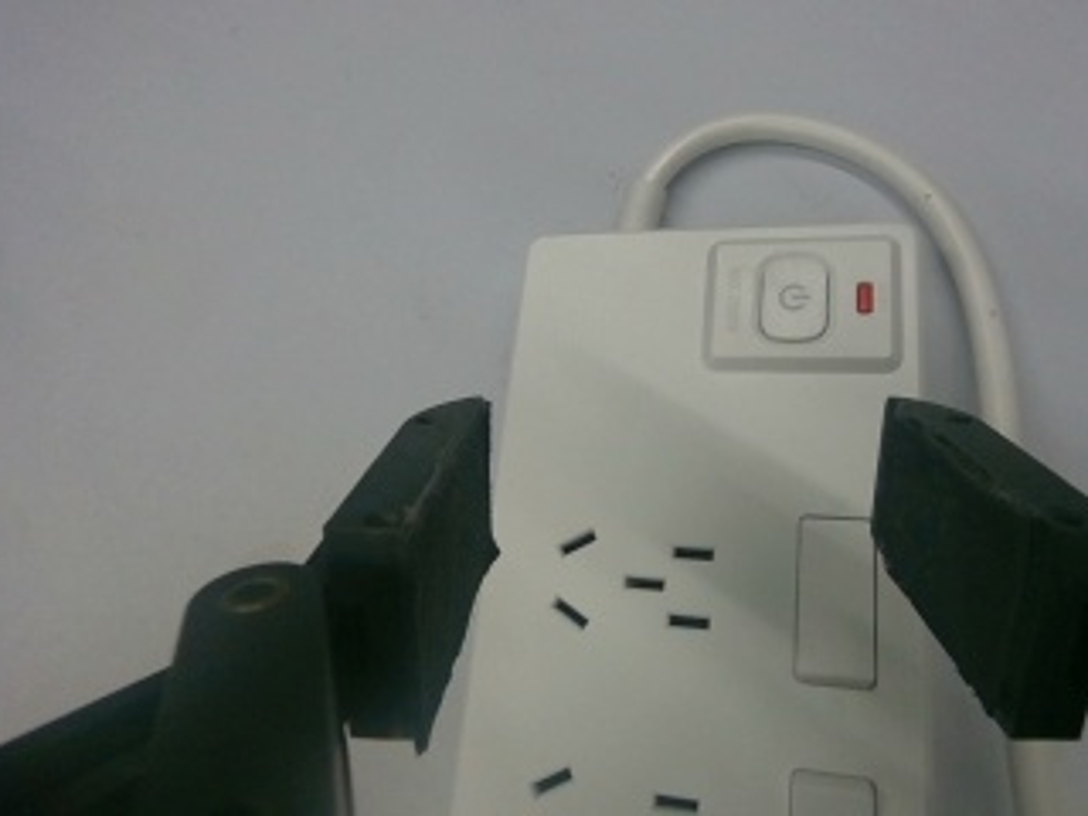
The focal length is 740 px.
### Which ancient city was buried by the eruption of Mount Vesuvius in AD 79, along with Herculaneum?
The Roman city of Pompeii was buried by that eruption.

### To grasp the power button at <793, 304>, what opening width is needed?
13 mm.

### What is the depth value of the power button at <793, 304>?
146 mm.

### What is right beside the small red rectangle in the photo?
A white power button

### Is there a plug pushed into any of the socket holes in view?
No, all the socket holes in view are empty.

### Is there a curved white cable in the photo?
Yes, there is.

